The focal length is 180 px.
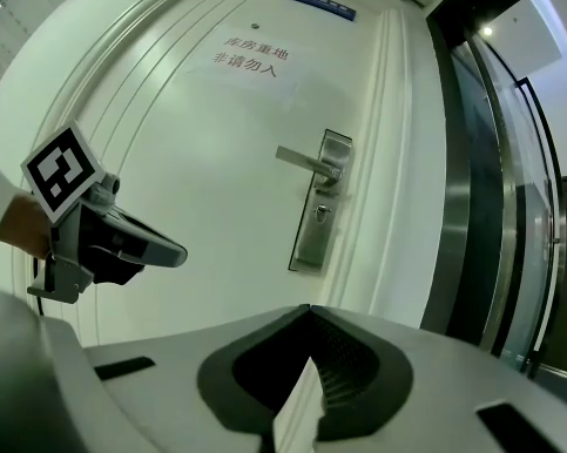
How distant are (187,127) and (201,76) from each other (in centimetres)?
15.7

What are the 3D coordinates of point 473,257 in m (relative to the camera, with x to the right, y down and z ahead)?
(0.464, 0.081, 0.289)

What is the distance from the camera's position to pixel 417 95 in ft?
1.263

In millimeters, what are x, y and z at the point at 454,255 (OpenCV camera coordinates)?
(426, 76, 322)

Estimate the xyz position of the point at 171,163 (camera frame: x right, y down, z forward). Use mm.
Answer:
(-243, -133, 348)

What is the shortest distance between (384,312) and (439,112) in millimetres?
667

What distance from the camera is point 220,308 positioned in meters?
0.346

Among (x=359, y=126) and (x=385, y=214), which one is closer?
(x=385, y=214)

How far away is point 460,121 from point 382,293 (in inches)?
23.32

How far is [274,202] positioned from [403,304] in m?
0.389

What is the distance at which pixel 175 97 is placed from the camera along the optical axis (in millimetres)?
352

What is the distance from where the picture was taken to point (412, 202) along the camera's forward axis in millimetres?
361

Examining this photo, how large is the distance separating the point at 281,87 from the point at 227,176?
26.8 cm

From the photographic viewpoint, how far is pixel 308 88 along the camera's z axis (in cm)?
38.8

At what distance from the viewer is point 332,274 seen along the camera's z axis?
34.5cm

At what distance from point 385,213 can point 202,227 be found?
381 mm

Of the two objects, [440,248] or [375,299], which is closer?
[375,299]

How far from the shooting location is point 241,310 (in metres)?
0.350

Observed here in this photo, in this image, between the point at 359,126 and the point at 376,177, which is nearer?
the point at 376,177

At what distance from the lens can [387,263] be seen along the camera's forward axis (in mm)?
330

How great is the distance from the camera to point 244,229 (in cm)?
36.1
